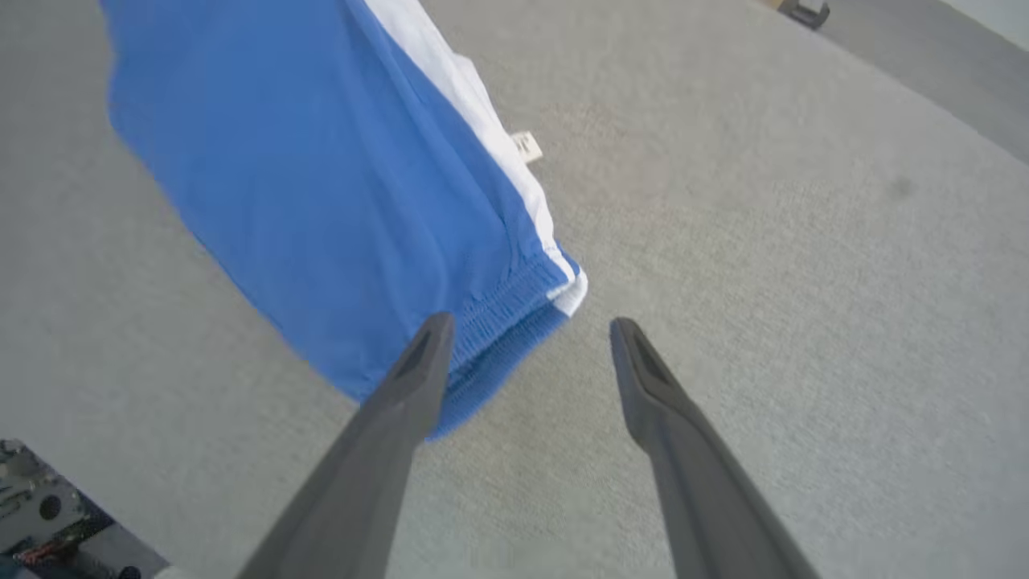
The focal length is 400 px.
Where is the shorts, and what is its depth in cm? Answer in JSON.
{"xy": [321, 186], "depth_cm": 19.4}
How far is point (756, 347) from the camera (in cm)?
20.3
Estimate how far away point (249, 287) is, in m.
0.198
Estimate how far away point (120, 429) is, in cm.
19.7
